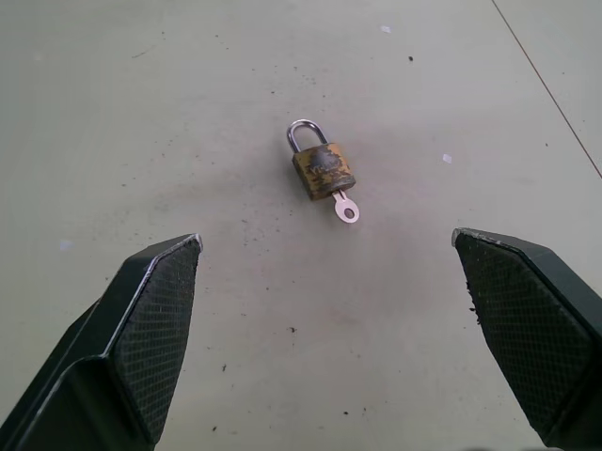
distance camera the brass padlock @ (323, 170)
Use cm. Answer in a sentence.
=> The estimated depth of the brass padlock @ (323, 170) from the camera is 17.4 cm.
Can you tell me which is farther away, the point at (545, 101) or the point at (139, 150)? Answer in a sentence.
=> Of the point at (545, 101) and the point at (139, 150), the more distant from the viewpoint is the point at (545, 101).
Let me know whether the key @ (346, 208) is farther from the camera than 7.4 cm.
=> yes
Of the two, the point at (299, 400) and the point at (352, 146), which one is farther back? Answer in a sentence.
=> Seen from the camera, of the point at (299, 400) and the point at (352, 146) the further one is the point at (352, 146).
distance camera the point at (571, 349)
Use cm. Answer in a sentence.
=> The distance from the camera to the point at (571, 349) comes out to 6.1 cm.
